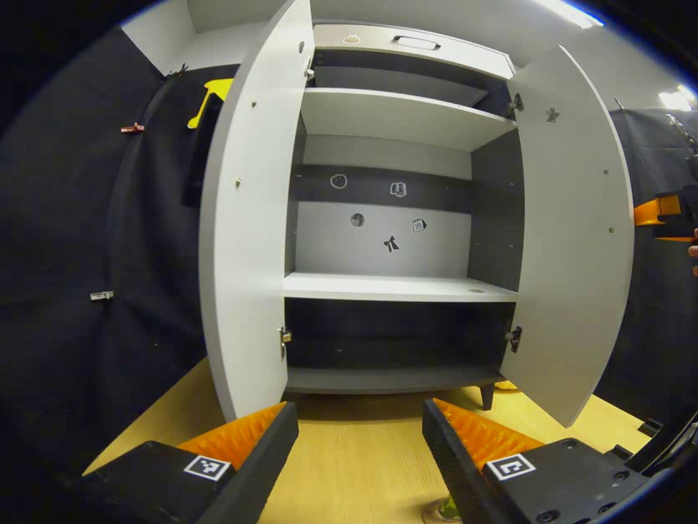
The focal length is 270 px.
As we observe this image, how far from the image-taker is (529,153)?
0.434m

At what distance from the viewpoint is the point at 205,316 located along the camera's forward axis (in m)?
0.199

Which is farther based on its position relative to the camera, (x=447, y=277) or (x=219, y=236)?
(x=447, y=277)

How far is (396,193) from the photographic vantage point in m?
0.733

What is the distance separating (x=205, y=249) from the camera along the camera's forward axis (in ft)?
0.641

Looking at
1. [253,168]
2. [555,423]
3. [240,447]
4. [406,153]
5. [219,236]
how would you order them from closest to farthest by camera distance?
[240,447] → [219,236] → [253,168] → [555,423] → [406,153]

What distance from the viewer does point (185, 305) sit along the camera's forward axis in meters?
0.868

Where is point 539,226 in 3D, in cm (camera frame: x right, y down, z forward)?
(37.1, -8.6, 42.8)

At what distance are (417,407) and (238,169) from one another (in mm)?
645

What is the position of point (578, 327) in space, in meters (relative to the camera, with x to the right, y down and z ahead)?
(0.365, 0.110, 0.298)

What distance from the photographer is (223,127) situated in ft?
0.615

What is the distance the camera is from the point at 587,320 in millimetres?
280

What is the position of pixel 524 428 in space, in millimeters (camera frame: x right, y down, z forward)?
(403, 424, 400)

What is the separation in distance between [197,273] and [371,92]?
85.5 cm

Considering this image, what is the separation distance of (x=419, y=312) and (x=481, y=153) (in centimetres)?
57.3

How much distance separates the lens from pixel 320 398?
574 millimetres

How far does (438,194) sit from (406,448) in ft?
2.445

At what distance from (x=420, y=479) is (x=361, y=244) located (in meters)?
0.650

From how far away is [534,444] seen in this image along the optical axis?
65 mm

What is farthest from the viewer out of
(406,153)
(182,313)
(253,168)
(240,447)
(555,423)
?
(182,313)

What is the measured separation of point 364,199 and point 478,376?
594 mm

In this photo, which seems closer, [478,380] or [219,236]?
[219,236]

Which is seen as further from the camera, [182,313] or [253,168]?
[182,313]
